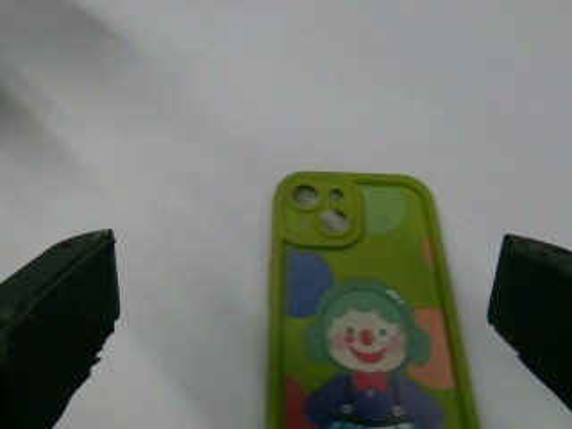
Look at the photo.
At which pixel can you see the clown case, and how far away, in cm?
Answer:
[369, 313], 15.6 centimetres
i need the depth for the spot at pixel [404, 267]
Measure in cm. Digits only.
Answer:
16.8
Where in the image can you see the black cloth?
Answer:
no black cloth in view
